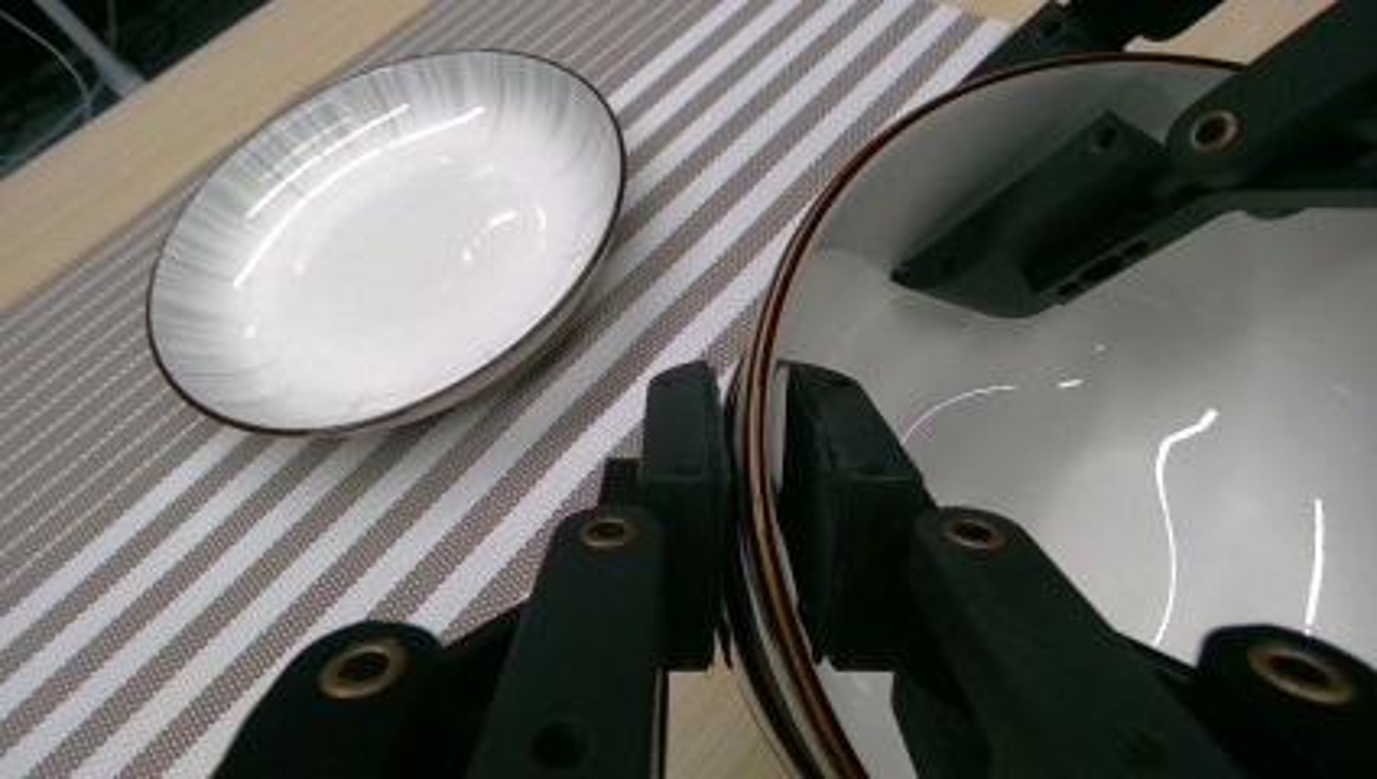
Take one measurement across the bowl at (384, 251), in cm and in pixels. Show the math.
Actual size ≈ 17.7 cm
Edge pixels: (157, 362), (619, 131)
Size in pixels = √((619 − 157)² + (362 − 131)²) = 517 px
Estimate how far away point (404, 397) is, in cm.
23.8
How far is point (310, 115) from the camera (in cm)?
30.0
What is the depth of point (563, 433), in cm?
23.2
